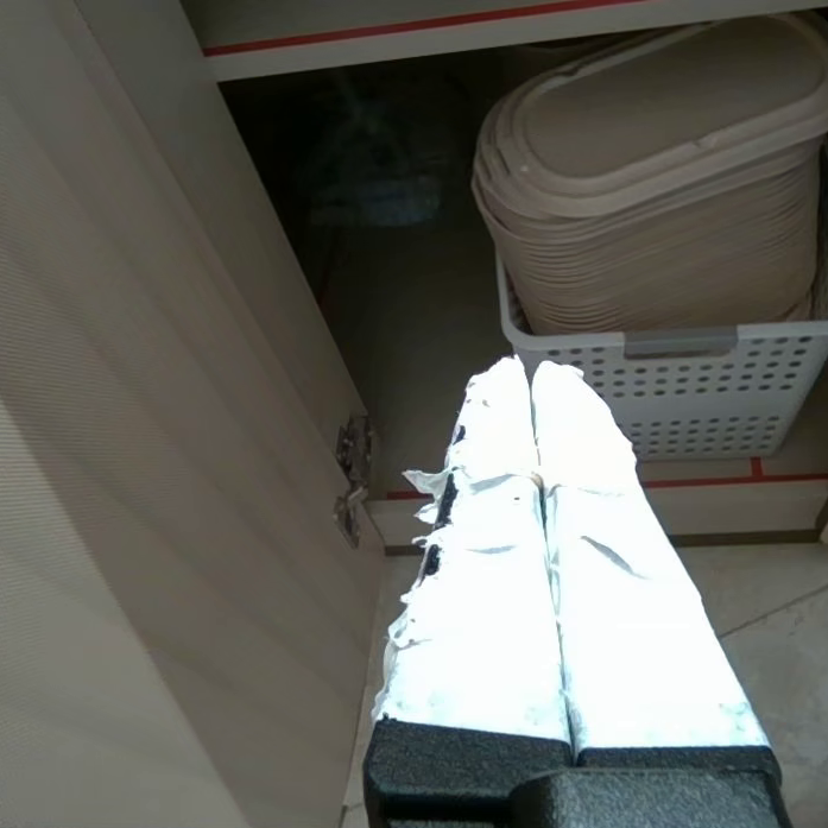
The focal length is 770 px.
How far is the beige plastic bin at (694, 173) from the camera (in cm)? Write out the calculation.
Actual size ≈ 22.9 cm
Edge pixels: (473, 189), (818, 165)
Size in the image = √((818 - 473)² + (189 - 165)²) = 346 px
Distance = focal length × actual size / size in the image = 770 × 22.9 / 346 = 51.0 cm
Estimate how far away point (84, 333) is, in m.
0.327
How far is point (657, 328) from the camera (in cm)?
59.6
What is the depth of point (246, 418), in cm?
47.0
